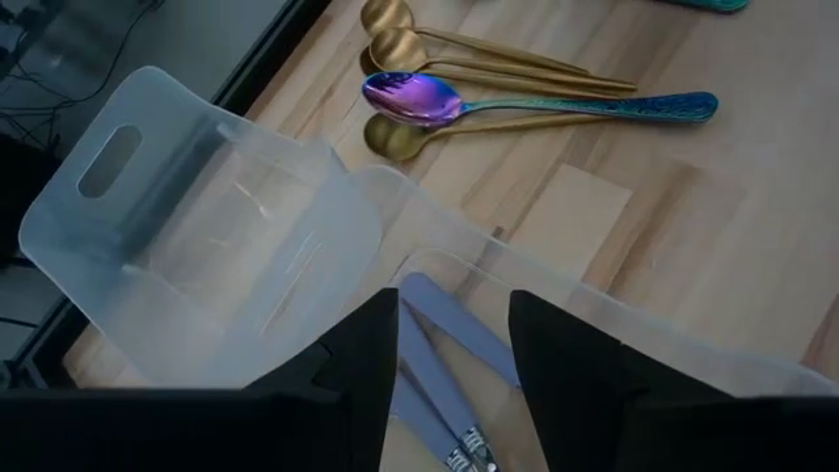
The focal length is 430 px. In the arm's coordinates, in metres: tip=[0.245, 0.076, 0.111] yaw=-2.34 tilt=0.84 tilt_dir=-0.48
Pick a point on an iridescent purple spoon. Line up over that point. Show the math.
Iridescent purple spoon: at (414, 98)
Going straight down, the gripper lands at: (517, 376)
Offset right in the picture ≈ -0.045 m
Offset up in the picture ≈ 0.168 m
Picture right, in the arm's axes = (cos(yaw), sin(yaw)) = (cos(-2.34), sin(-2.34)) = (-0.696, -0.718)
Picture up, in the arm's axes = (-sin(yaw), cos(yaw)) = (0.718, -0.696)
Move = offset right · picture right + offset up · picture up = -0.045 · (-0.696, -0.718) + 0.168 · (0.718, -0.696) = (0.152, -0.085) m
Target = tip + move = (0.245, 0.076) + (0.152, -0.085) = (0.397, -0.009) m
Length of the move = √(0.152² + (-0.085)²) = 0.174 m
Lined up before moving (within 0.02 m)? 0.174 ≥ 0.02, so no
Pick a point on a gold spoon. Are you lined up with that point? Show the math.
Gold spoon: at (395, 139)
Going straight down, the gripper lands at: (517, 376)
Offset right in the picture ≈ -0.061 m
Offset up in the picture ≈ 0.147 m
Picture right, in the arm's axes = (cos(yaw), sin(yaw)) = (cos(-2.34), sin(-2.34)) = (-0.696, -0.718)
Picture up, in the arm's axes = (-sin(yaw), cos(yaw)) = (0.718, -0.696)
Move = offset right · picture right + offset up · picture up = -0.061 · (-0.696, -0.718) + 0.147 · (0.718, -0.696) = (0.148, -0.059) m
Target = tip + move = (0.245, 0.076) + (0.148, -0.059) = (0.393, 0.017) m
Length of the move = √(0.148² + (-0.059)²) = 0.159 m
Lined up (within 0.02 m)? 0.159 ≥ 0.02, so no
